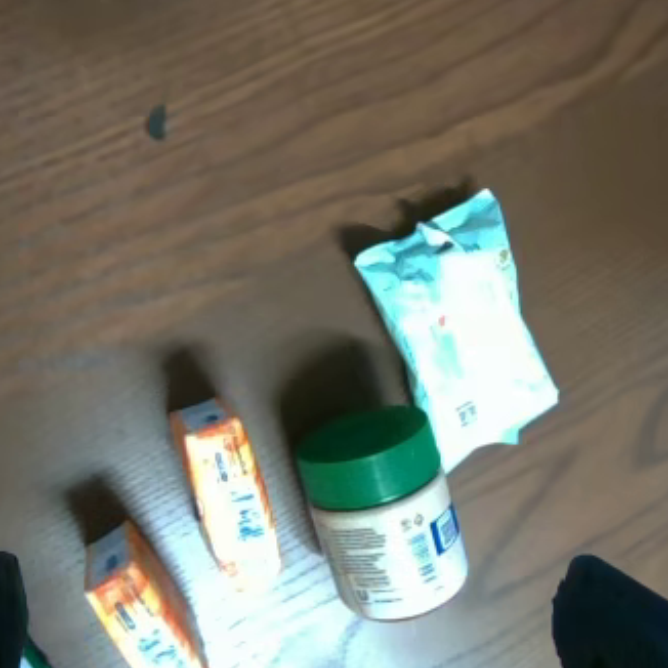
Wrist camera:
What direction should the gripper shift laterally to get closer to the green-lidded jar?
Right
Which direction, right or left, takes the gripper closer to the teal pack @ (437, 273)?
Right
In image coordinates, must the green-lidded jar move up or down to reach the teal pack?
Up
